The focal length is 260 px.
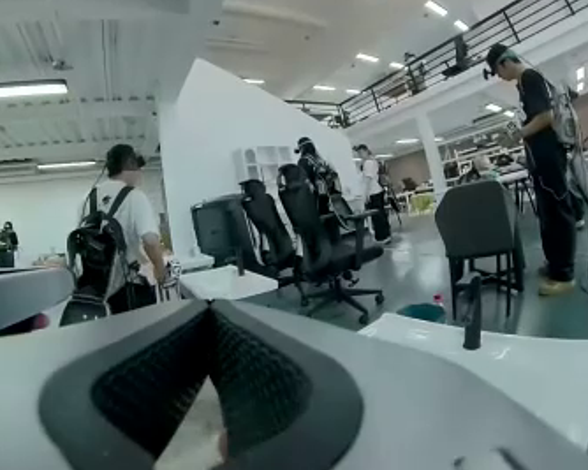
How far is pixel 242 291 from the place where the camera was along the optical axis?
1380mm

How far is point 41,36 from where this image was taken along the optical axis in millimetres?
1045

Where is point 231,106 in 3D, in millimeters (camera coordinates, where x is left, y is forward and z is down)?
(931, 3811, -2043)

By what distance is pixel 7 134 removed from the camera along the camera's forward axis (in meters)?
2.296

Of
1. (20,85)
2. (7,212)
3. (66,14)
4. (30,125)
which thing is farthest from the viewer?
(7,212)

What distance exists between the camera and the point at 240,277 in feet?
5.275

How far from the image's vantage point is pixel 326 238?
6.046 feet

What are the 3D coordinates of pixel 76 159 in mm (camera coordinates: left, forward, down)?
(3870, 3560, -1214)

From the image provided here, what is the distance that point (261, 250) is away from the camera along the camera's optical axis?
2.485 meters

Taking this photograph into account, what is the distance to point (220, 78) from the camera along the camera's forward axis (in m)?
3.698

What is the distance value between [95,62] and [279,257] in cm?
256.2

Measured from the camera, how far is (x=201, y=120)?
3415mm

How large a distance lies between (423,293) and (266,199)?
1.436 m

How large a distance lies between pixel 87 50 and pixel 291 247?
2574mm

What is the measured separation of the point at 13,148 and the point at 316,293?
17.106 ft

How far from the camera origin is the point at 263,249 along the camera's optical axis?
8.079 ft

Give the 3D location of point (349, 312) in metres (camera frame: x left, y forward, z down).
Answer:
(-0.403, 1.997, 0.554)

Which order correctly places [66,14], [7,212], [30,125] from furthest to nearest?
[7,212]
[30,125]
[66,14]

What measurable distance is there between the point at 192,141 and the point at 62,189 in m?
3.184

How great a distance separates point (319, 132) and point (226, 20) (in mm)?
3570

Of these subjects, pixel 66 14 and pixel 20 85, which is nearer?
pixel 66 14

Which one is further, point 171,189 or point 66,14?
point 171,189

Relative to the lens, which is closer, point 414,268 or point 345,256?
point 345,256
